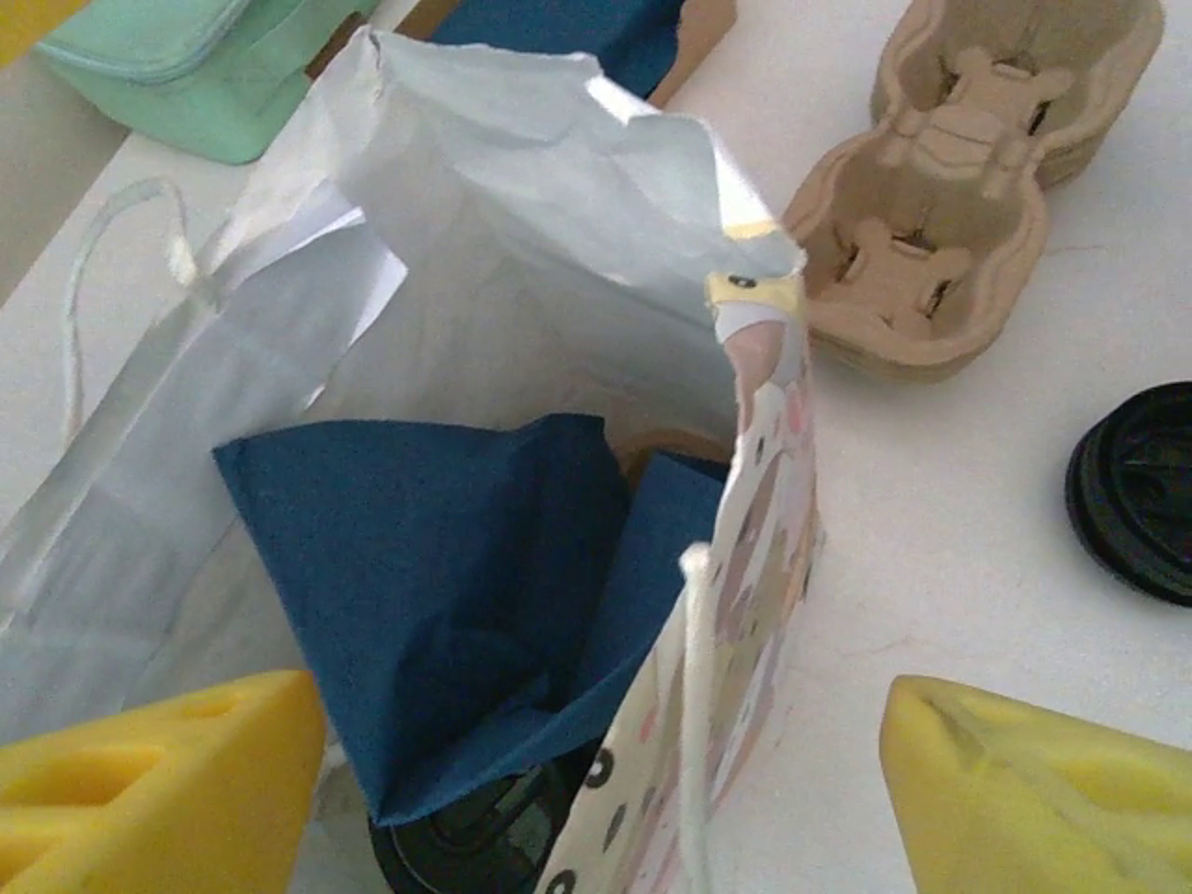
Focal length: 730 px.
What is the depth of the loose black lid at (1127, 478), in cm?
29.5
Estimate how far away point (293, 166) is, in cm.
16.2
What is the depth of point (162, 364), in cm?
15.4
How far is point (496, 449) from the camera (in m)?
0.237
